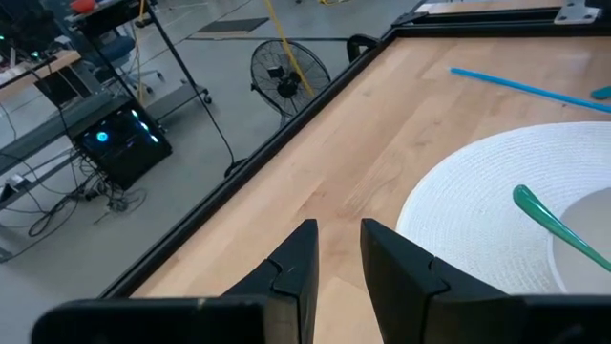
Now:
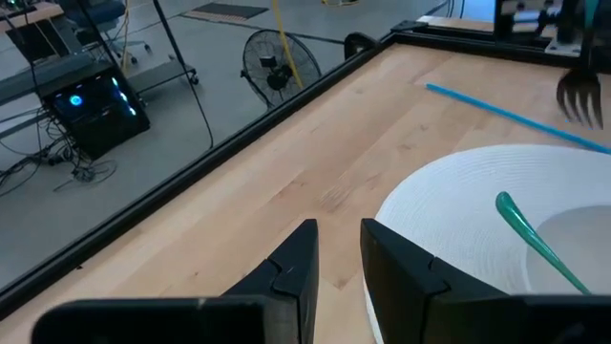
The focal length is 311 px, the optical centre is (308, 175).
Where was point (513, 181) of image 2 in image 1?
[534, 166]
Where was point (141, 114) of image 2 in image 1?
[163, 140]
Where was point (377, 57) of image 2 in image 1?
[381, 56]
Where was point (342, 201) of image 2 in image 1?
[363, 207]
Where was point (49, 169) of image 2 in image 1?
[87, 204]
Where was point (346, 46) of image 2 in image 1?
[348, 48]
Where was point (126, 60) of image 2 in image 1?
[142, 91]
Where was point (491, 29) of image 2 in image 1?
[494, 7]
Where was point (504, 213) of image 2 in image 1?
[523, 205]
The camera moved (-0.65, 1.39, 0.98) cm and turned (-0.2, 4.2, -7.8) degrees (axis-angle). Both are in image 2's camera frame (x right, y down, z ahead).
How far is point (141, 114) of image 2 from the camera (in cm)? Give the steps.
Match in image 1: (163, 140)
Lens distortion: small
Corrected for the turn = (163, 140) rotated by (0.2, -4.2, 7.8) degrees = (141, 116)
Shift in y = 116 - 114 = 2 px, too small to triangulate
Estimated depth ≈ 229.9 cm
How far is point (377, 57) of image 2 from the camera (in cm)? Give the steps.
Match in image 1: (381, 56)
Lens distortion: small
Corrected for the turn = (381, 56) rotated by (0.2, -4.2, 7.8) degrees = (373, 66)
Shift in y = 66 - 57 = 9 px, too small to triangulate
Estimated depth ≈ 63.8 cm
